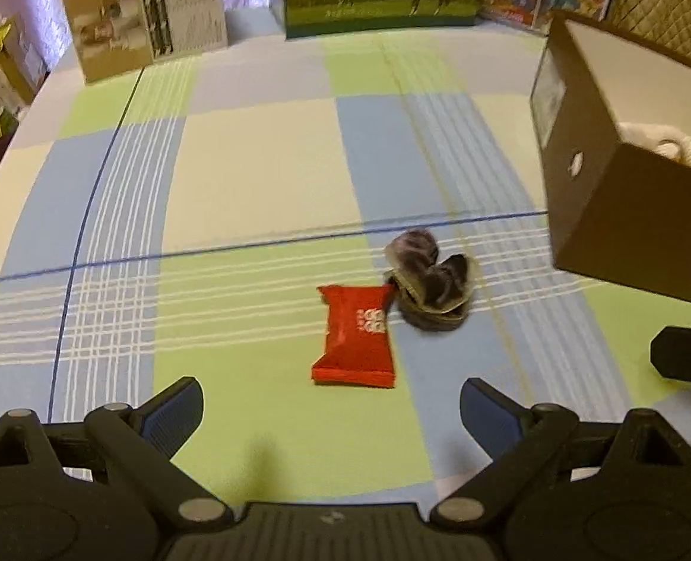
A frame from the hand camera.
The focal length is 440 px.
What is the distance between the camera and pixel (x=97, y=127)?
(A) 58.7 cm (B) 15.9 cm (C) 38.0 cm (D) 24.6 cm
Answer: C
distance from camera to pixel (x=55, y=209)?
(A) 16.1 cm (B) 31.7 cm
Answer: B
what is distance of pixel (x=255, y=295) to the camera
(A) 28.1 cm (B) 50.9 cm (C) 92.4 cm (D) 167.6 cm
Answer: A
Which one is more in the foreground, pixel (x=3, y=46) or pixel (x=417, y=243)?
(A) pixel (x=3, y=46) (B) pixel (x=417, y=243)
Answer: B
